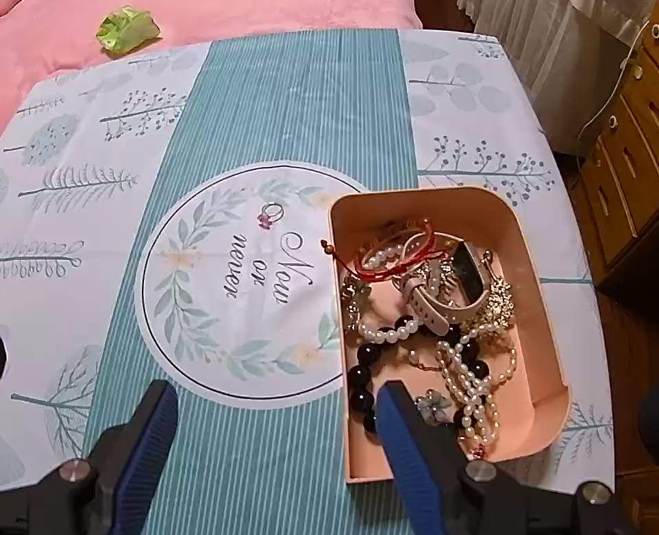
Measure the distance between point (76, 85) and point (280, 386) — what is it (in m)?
0.496

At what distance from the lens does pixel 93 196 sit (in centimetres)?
35.3

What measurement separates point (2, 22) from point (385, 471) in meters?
1.841

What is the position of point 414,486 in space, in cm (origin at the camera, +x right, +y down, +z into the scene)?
(2.1, 5.1, 8.7)

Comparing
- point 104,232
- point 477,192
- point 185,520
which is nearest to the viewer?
point 185,520

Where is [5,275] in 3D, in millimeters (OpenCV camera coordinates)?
(-309, 6, 316)

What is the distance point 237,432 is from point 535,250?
0.844 feet

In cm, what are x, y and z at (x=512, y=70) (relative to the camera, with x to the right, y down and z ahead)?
(21.7, -22.6, 41.5)

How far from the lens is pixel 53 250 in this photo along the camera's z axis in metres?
0.326

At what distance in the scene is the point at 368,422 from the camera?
0.239 m

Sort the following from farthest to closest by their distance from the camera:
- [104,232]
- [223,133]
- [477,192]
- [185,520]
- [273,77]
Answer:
[273,77] > [223,133] > [104,232] > [477,192] > [185,520]

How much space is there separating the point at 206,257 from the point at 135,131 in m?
0.192

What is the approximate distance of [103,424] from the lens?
251mm

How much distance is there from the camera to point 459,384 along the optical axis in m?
0.253

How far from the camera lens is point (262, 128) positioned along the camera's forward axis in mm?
378

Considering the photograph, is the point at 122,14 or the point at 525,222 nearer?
the point at 525,222

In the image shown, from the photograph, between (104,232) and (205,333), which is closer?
(205,333)

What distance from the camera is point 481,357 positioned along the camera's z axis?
26.4cm

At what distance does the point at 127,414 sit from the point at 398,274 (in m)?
0.207

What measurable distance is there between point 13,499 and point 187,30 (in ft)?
2.880

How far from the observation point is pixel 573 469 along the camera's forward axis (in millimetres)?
224

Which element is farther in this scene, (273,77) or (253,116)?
(273,77)

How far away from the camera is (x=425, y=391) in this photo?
0.256 m
